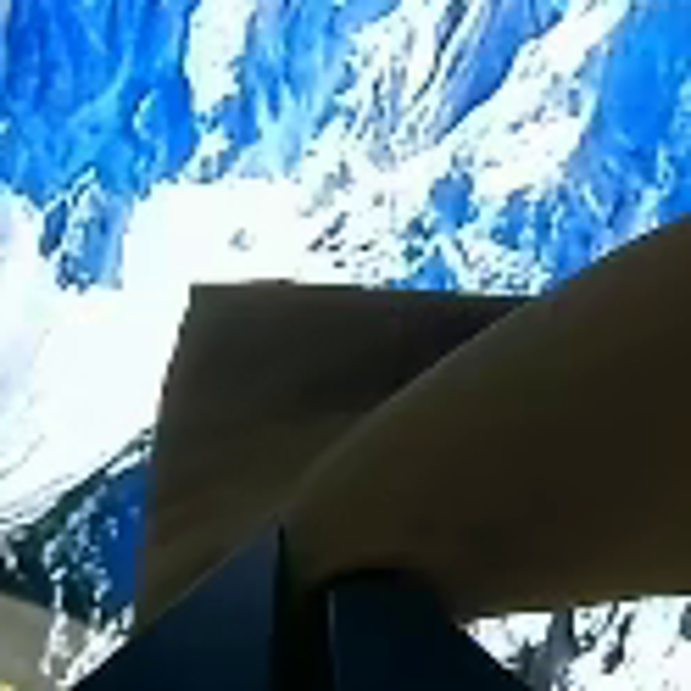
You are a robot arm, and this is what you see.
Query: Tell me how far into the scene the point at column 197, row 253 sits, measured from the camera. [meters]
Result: 0.334m.
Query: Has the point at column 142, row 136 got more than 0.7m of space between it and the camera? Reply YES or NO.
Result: NO.
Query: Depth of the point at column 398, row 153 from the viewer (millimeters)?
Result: 329mm.
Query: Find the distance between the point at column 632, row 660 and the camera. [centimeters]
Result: 33.6cm.
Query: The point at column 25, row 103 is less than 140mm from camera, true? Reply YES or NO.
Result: NO.
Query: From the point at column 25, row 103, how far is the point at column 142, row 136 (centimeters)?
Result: 3.1cm.
